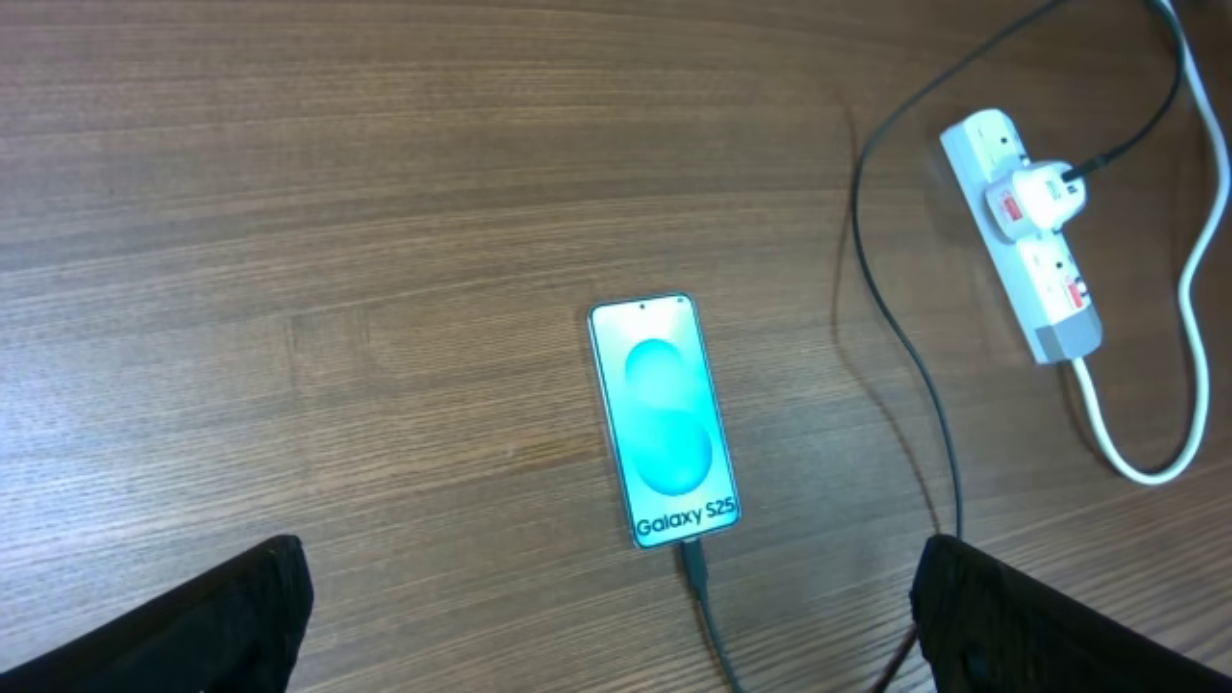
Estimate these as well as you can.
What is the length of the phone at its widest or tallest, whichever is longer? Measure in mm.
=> 145
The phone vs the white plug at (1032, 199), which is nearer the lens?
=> phone
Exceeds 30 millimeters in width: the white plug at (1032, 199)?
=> yep
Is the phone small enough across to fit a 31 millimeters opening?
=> nope
